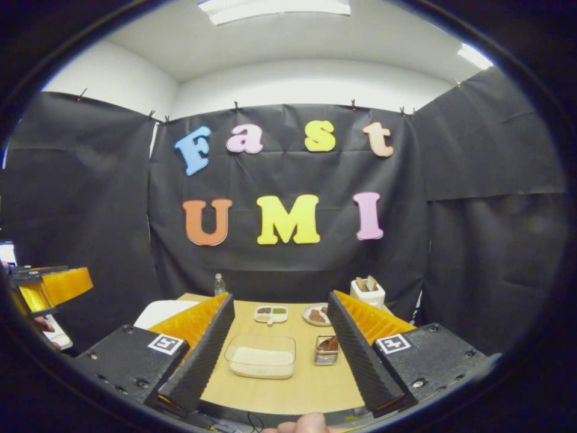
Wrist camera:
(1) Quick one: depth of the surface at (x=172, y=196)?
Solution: ~102.7 centimetres
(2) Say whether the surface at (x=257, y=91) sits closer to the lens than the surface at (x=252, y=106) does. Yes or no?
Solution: No
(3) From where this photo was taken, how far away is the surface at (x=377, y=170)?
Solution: ~110.3 centimetres
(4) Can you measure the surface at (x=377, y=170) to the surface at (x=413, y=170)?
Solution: ~29.4 centimetres
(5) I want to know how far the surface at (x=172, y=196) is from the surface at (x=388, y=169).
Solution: ~138.1 centimetres
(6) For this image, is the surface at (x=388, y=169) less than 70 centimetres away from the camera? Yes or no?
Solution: No
